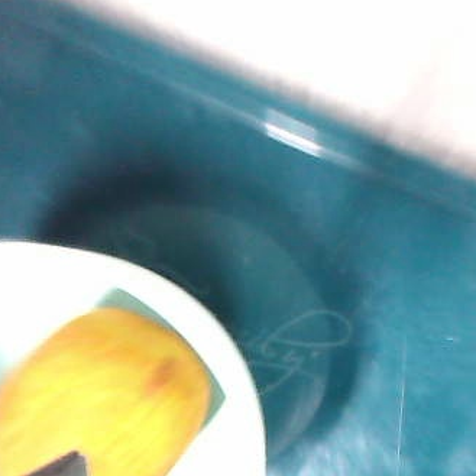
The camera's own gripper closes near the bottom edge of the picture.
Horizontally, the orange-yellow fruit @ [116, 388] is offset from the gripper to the left.
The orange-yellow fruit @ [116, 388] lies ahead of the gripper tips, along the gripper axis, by 0.05 m.
